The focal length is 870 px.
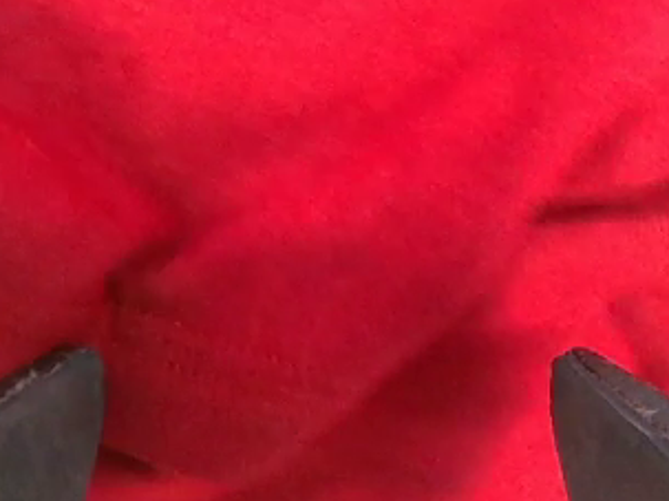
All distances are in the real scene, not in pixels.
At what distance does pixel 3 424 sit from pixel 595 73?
0.325 feet

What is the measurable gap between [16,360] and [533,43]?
0.09 meters

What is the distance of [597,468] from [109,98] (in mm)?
93

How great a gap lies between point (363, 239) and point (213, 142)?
0.095 ft

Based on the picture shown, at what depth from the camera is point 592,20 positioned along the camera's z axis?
0.14m

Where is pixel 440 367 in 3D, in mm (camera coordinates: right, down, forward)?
(20, 22, 159)

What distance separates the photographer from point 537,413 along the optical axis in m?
0.17

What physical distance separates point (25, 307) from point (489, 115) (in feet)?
0.26

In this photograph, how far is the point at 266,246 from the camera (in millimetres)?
142

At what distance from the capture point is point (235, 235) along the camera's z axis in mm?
142

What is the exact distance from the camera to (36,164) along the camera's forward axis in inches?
4.95

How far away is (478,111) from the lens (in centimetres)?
14.1

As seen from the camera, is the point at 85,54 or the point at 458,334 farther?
the point at 458,334

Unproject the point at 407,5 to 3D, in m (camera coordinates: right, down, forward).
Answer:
(0.012, -0.040, 0.140)

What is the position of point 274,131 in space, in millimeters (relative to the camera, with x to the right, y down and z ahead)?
(-10, -19, 141)

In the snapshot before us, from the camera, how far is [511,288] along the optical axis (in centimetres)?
15.2

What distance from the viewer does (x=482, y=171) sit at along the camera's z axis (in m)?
0.14

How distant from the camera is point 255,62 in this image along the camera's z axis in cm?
13.9

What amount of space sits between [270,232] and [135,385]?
33 mm
